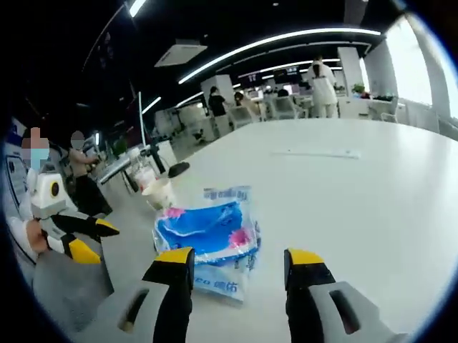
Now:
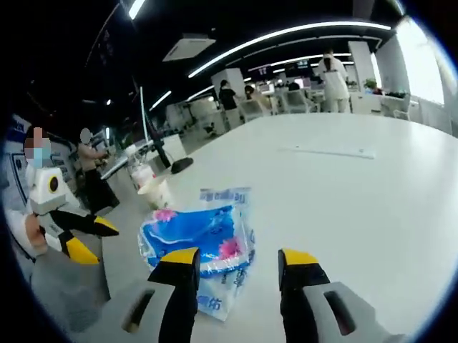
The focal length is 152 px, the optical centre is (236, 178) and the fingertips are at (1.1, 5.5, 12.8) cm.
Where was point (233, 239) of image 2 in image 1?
[241, 230]
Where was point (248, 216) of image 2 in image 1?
[251, 211]
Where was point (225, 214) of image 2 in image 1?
[232, 207]
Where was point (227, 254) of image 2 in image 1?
[237, 242]
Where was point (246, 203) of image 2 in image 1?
[247, 200]
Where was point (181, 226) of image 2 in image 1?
[192, 221]
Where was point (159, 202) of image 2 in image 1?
[164, 202]
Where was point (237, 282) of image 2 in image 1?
[249, 266]
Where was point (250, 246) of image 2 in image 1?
[256, 234]
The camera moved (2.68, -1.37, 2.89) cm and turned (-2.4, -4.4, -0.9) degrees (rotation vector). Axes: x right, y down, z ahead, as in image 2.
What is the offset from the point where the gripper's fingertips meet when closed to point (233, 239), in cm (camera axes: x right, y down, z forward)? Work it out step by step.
Same point in image 1: (241, 230)
Lens distortion: small
Corrected for the turn = (241, 230) rotated by (2.4, 4.4, 0.9) degrees = (252, 223)
Shift in x = 252 − 233 = 19 px
Pixels from centre = 252 − 236 = 16 px
Depth = (focal length × move right − pixels from centre × move ahead) / shift = (152 × 2.68 − 16 × 2.89) / 19 = (407.36 − 46.24) / 19 = 361.12 / 19 = 19.0 cm
Right of the camera ≈ -0.4 cm
Down from the camera ≈ 8.2 cm
From the fingertips = (right, down, depth) − fingertips = (-0.4, 8.2, 19.0) − (1.1, 5.5, 12.8) = (-1.5, 2.7, 6.2) cm
Would the fingertips close on that exact spot? no
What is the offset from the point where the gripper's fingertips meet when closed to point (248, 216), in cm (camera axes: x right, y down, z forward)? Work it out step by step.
Same point in image 1: (251, 211)
Lens distortion: small
Corrected for the turn = (251, 211) rotated by (2.4, 4.4, 0.9) degrees = (262, 205)
Shift in x = 262 − 248 = 14 px
Pixels from centre = 262 − 236 = 26 px
Depth = (focal length × move right − pixels from centre × move ahead) / shift = (152 × 2.68 − 26 × 2.89) / 14 = (407.36 − 75.14) / 14 = 332.22 / 14 = 23.7 cm
Right of the camera ≈ 2.0 cm
Down from the camera ≈ 6.1 cm
From the fingertips = (right, down, depth) − fingertips = (2.0, 6.1, 23.7) − (1.1, 5.5, 12.8) = (0.9, 0.6, 10.9) cm
Would the fingertips close on that exact spot? no
